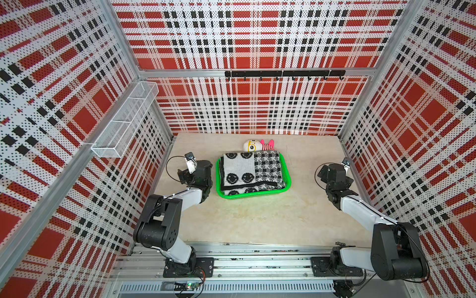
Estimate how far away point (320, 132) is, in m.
1.262
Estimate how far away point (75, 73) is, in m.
0.596
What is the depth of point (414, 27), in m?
0.733
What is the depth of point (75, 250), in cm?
59.3
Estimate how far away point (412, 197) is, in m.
0.741
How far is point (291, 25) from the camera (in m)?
0.775
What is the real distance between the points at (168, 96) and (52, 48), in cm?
52.5
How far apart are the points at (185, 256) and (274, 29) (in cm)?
95.9
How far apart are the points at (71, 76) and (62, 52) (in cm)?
6.6
